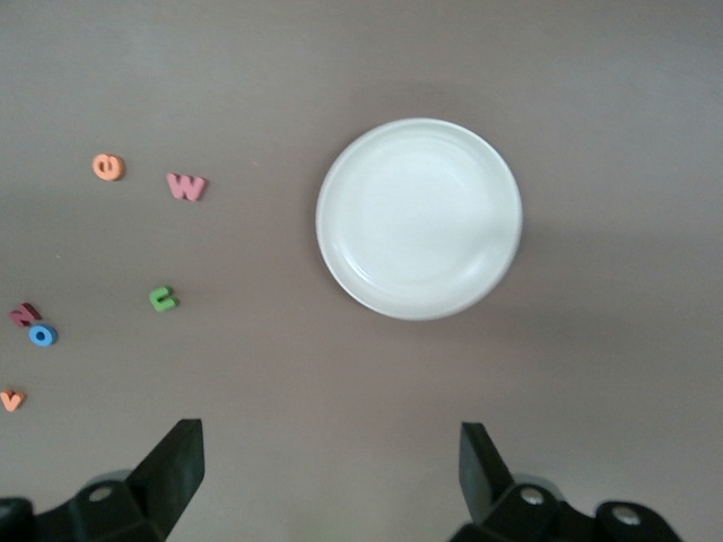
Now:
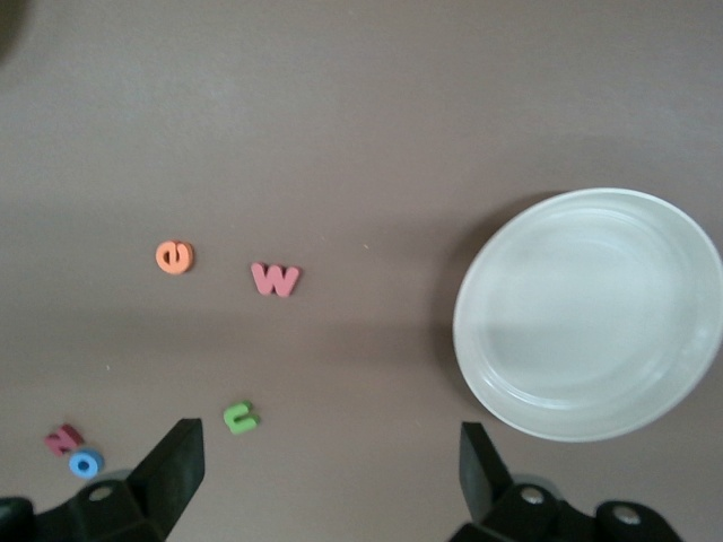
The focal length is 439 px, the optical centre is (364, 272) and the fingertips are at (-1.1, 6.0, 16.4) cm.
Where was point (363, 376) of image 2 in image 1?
[256, 268]
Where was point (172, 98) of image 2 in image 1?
[102, 40]
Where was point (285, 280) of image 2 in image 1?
[193, 187]
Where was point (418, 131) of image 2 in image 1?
[289, 72]
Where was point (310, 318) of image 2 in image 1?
[214, 219]
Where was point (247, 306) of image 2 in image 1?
[165, 208]
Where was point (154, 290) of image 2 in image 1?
[92, 194]
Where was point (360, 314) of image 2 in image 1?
[252, 217]
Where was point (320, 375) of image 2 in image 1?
[223, 266]
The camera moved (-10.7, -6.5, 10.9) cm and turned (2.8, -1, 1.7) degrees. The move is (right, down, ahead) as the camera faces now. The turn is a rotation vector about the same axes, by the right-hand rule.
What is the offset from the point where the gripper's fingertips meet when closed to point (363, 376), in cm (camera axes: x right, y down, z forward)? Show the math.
In image 1: (256, 268)
Lens distortion: small
Corrected for the turn = (256, 268) rotated by (-2.8, 1, -1.7) degrees = (264, 293)
Shift in x = 264 − 363 = -99 px
Pixels from centre = 264 − 364 = -100 px
Depth = (focal length × move right − pixels from centre × move ahead) / shift = (439 × (-10.7) − (-100) × 10.9) / (-99) = (-4697.3 − (-1090)) / (-99) = -3607.3 / (-99) = 36.4 cm
Right of the camera = (x − centre x) × depth / focal length = (363 − 364) × 36.4 / 439 = -0.1 cm
Down from the camera = (y − centre y) × depth / focal length = (376 − 272) × 36.4 / 439 = 8.6 cm
From the fingertips = (right, down, depth) − fingertips = (-0.1, 8.6, 36.4) − (-1.1, 6.0, 16.4) = (1.0, 2.6, 20.0) cm
Is that point where the fingertips would close? no
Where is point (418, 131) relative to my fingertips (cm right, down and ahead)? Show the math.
In image 1: (289, 72)
Lens distortion: small
Corrected for the turn = (289, 72) rotated by (-2.8, 1, -1.7) degrees = (293, 100)
Shift in x = 293 − 418 = -125 px
Pixels from centre = 293 − 364 = -71 px
Depth = (focal length × move right − pixels from centre × move ahead) / shift = (439 × (-10.7) − (-71) × 10.9) / (-125) = (-4697.3 − (-773.9)) / (-125) = -3923.4 / (-125) = 31.4 cm
Right of the camera = (x − centre x) × depth / focal length = (418 − 364) × 31.4 / 439 = 3.9 cm
Down from the camera = (y − centre y) × depth / focal length = (131 − 272) × 31.4 / 439 = -10.1 cm
From the fingertips = (right, down, depth) − fingertips = (3.9, -10.1, 31.4) − (-1.1, 6.0, 16.4) = (5.0, -16.1, 15.0) cm
Is that point where the fingertips would close? no
